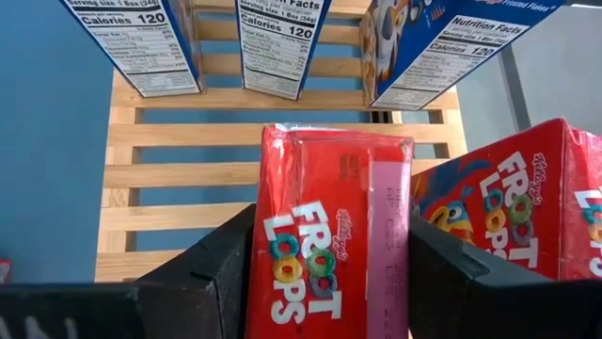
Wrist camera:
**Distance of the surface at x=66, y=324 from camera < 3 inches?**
yes

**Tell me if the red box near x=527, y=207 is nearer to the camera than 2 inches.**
no

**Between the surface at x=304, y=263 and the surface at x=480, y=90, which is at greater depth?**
the surface at x=480, y=90

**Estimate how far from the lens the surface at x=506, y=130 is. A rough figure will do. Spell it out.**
fifty-five inches

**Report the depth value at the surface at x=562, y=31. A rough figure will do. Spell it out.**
sixty-five inches

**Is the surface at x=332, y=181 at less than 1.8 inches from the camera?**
no

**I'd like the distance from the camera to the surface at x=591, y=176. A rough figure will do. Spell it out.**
four inches

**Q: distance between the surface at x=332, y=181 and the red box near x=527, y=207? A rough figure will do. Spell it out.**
three inches

